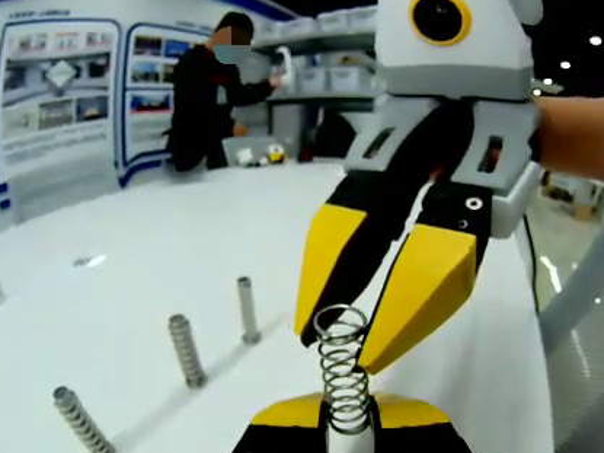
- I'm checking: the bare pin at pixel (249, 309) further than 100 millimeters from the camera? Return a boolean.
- true
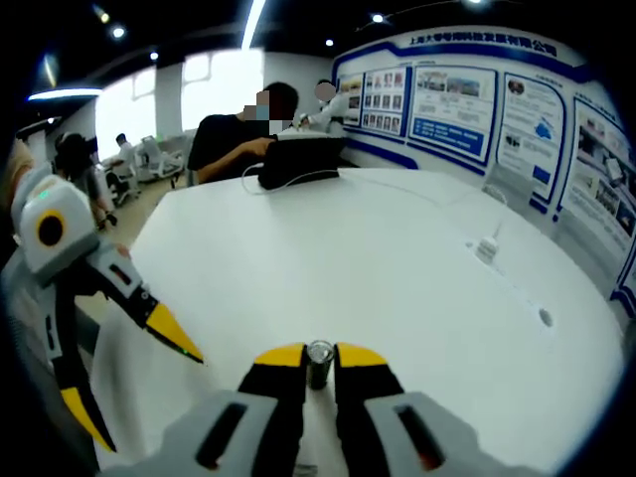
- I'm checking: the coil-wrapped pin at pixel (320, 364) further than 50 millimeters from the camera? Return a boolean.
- true
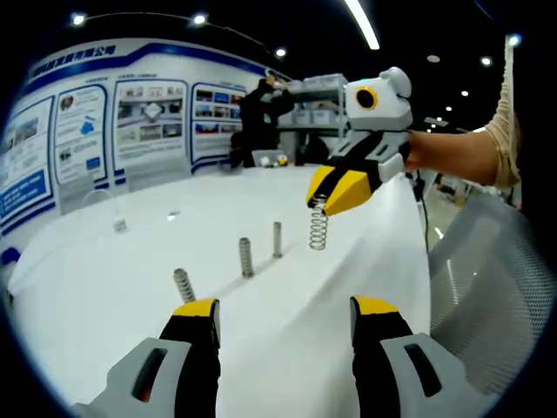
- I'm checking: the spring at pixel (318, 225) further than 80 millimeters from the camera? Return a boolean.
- true
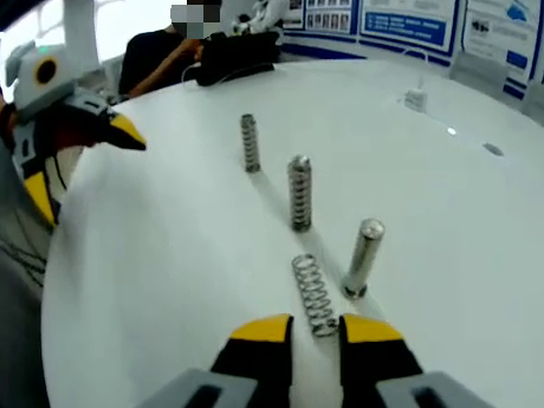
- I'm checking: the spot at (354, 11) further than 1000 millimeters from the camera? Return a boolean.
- true
